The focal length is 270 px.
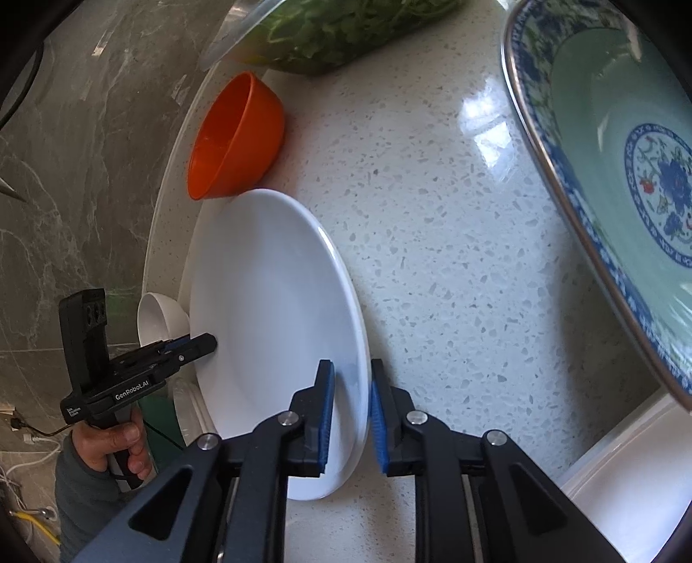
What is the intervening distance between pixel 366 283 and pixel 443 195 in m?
0.060

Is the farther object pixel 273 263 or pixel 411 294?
pixel 273 263

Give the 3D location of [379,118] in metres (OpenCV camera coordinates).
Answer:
(0.020, -0.108, 0.134)

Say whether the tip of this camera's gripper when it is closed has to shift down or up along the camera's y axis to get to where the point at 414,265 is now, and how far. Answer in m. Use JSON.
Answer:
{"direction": "up", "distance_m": 0.052}

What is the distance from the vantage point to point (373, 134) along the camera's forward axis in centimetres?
13.7

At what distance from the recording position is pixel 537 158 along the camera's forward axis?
44mm

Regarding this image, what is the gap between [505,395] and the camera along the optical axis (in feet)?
0.303

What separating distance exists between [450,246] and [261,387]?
0.556 ft

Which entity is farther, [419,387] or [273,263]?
[273,263]

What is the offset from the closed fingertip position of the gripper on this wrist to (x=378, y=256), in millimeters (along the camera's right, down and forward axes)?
(15, -58, 7)

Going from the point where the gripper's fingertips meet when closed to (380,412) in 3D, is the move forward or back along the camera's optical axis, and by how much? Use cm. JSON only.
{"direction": "back", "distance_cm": 4.3}

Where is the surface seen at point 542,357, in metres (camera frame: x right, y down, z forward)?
(0.078, 0.024, 0.083)

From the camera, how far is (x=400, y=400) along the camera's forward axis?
91 mm

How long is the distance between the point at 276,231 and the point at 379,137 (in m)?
0.085

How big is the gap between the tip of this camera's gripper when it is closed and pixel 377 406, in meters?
0.040

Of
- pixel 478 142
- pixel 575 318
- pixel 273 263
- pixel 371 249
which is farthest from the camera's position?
pixel 273 263

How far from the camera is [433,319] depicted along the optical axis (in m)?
0.116

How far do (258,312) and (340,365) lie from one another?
3.66 inches

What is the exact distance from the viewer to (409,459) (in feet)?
0.214

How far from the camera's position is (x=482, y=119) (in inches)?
3.73

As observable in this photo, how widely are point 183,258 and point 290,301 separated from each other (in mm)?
298

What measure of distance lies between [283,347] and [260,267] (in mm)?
59

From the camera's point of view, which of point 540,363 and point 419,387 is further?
point 419,387

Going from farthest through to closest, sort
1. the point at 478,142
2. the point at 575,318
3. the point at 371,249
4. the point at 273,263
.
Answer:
the point at 273,263 > the point at 371,249 > the point at 478,142 > the point at 575,318

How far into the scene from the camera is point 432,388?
0.115 metres

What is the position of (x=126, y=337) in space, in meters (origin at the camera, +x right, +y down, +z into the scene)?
(-0.422, 0.075, 0.374)

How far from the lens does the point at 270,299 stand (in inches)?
7.20
